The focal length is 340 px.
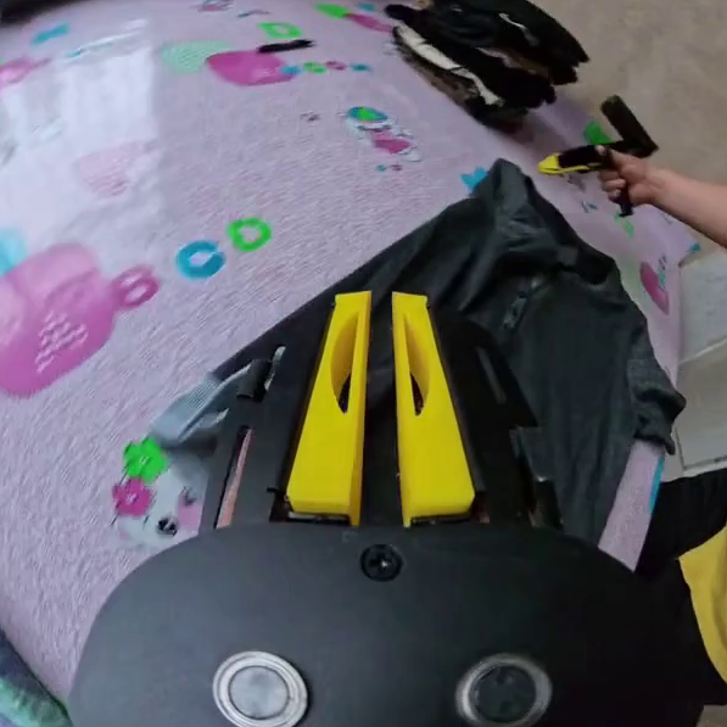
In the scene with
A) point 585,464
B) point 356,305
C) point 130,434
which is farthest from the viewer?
point 585,464

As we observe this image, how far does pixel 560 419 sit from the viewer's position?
318mm

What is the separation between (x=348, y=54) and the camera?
1.535 feet

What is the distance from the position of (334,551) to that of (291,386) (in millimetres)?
45

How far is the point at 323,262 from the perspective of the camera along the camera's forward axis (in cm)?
29.9

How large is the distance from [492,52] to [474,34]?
0.05 meters

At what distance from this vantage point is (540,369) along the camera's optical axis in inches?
13.11

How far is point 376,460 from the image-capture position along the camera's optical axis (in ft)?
0.82

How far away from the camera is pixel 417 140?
42.2 cm

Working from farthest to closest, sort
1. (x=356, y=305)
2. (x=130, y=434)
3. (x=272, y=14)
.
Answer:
(x=272, y=14) > (x=130, y=434) > (x=356, y=305)

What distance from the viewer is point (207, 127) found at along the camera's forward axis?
30.5cm

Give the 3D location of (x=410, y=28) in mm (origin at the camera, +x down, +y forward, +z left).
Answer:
(-644, 454, -78)

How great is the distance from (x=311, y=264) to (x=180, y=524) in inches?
8.96

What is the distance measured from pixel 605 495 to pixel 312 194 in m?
0.44

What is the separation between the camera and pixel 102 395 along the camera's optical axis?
20.6 cm

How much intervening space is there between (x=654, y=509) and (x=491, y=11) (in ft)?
2.60

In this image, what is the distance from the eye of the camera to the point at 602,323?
0.41 meters

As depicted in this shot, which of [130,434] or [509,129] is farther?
[509,129]

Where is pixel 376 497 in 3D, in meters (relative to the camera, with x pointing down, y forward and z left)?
(0.097, 0.242, -0.008)

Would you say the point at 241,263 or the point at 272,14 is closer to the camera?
the point at 241,263

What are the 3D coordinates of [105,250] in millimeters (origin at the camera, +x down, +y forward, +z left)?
(-83, 233, 220)

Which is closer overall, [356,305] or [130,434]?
[356,305]

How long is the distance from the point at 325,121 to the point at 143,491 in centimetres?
44.4
